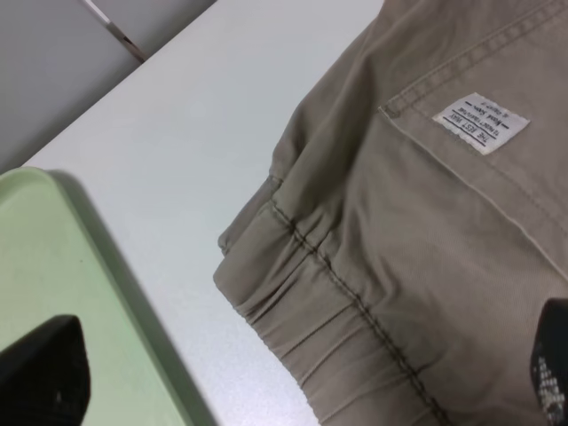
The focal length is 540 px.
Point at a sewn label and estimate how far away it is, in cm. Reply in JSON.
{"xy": [479, 120], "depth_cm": 22.8}
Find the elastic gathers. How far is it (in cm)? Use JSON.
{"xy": [337, 294], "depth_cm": 22.1}
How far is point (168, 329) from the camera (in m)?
0.276
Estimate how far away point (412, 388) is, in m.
0.201
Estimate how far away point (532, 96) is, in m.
0.226
